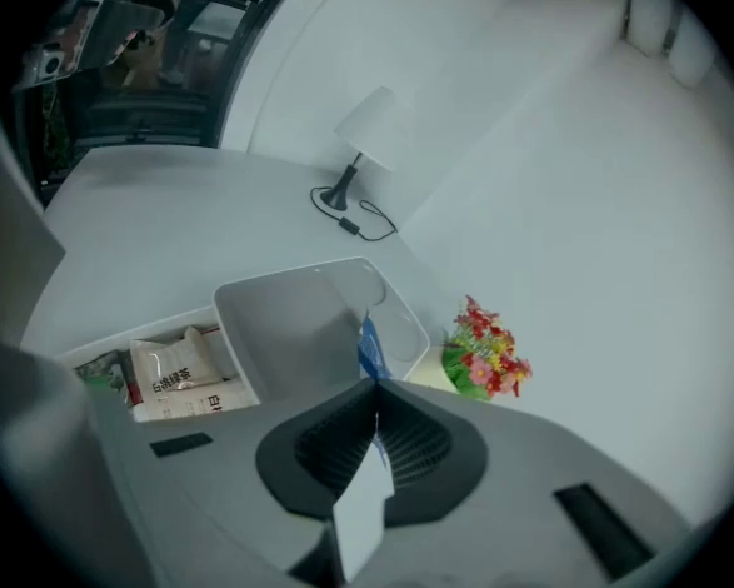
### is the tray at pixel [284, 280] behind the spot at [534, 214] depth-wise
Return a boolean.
False

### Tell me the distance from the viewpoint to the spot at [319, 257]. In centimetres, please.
That's 40.3 cm.

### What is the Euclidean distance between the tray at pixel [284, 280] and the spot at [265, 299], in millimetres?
It's about 37 mm.

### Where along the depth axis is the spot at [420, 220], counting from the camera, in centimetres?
70.3 cm or so.

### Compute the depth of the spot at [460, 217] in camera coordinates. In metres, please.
That's 0.751 m.

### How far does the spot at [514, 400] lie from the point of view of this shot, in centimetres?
The spot at [514, 400] sits about 67.9 cm away.

